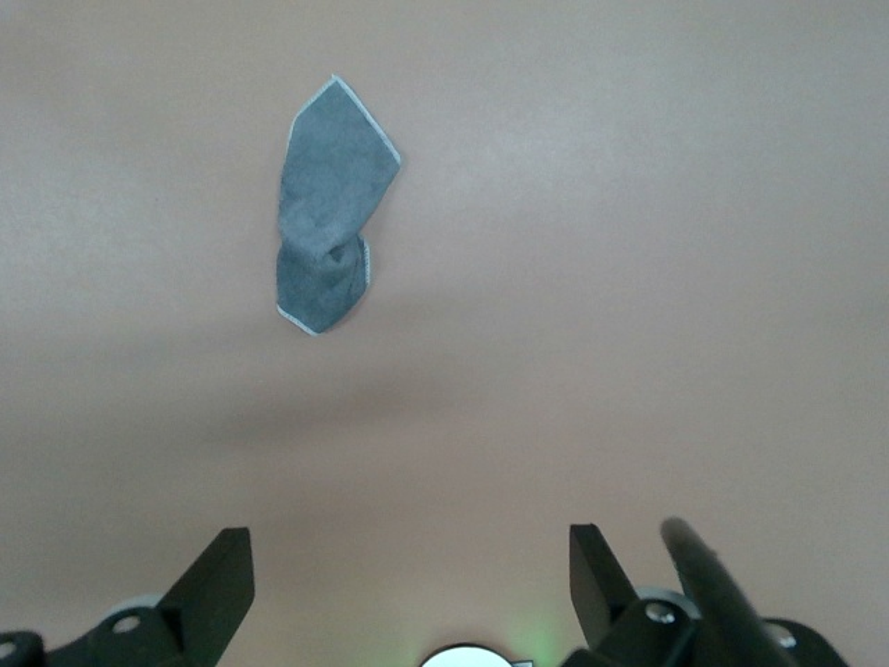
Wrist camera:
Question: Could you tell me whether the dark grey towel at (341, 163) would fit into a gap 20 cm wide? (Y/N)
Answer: Y

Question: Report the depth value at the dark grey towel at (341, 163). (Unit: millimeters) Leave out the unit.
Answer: 573

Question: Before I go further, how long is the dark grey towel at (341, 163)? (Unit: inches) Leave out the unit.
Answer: 10

